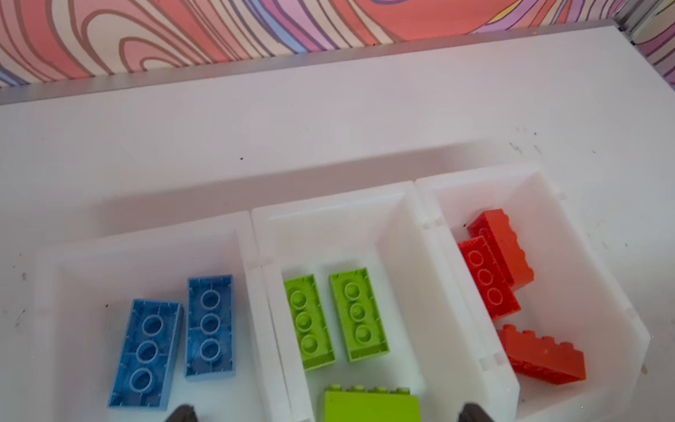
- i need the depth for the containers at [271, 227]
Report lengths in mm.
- Somewhere near 252 millimeters.
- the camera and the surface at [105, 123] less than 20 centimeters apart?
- No.
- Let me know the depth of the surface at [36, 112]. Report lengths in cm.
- I'd estimate 35 centimeters.
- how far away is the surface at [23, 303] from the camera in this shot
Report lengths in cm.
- 27 centimeters, roughly.
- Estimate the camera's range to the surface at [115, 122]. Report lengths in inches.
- It's roughly 14 inches from the lens.
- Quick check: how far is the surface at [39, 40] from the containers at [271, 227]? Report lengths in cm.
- ~30 centimeters
